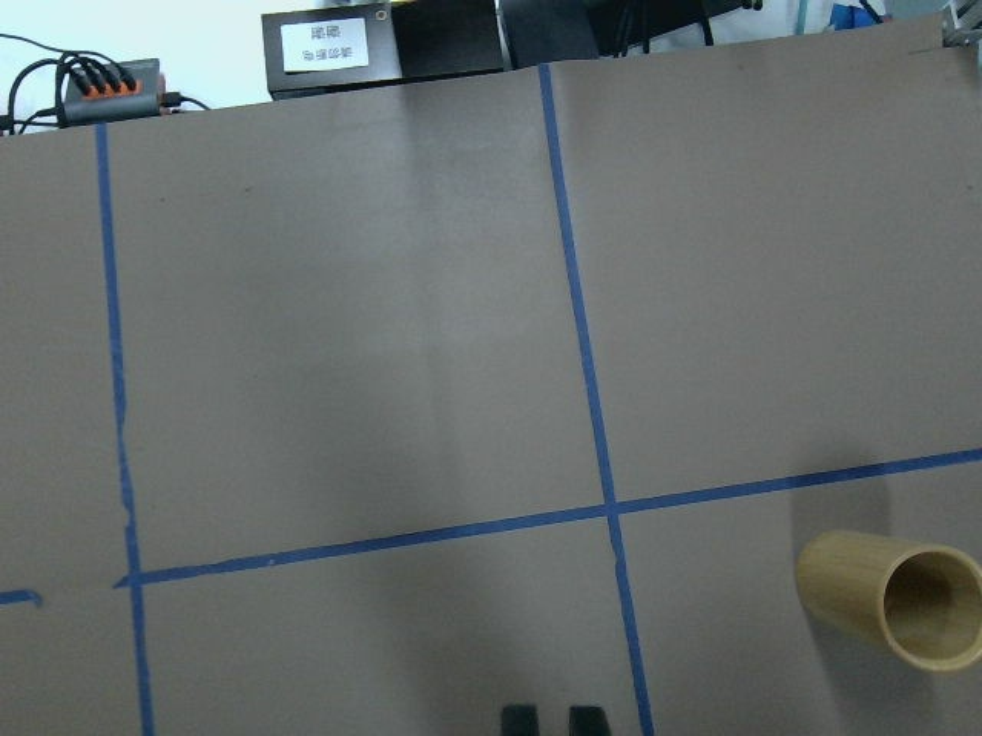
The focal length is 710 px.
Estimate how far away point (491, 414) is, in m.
0.606
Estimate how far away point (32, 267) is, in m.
0.614
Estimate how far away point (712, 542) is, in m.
0.596
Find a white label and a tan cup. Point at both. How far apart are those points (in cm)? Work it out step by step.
White label: pixel (329, 45), depth ≈ 68.3 cm
Tan cup: pixel (909, 597), depth ≈ 55.6 cm
Difference across the image ≈ 69.0 cm
Depth difference = 68.3 − 55.6 = 12.7 cm
Distance = √(difference across the image² + depth difference²) = √(69.0² + 12.7²) = 70.2 cm
